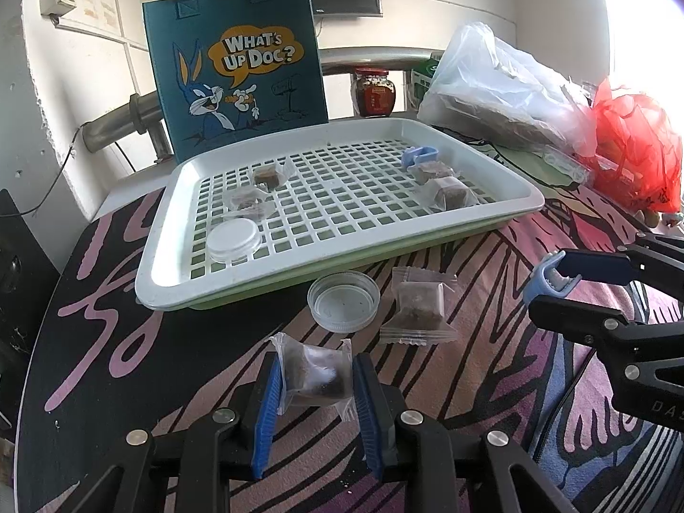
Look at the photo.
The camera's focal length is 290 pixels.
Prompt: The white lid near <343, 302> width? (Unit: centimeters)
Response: 4.1 cm

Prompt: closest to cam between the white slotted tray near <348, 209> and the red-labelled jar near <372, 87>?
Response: The white slotted tray

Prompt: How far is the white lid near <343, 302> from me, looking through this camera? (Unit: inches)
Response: 6.7 in

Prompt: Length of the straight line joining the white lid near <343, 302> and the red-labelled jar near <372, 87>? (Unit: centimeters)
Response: 47.6 cm

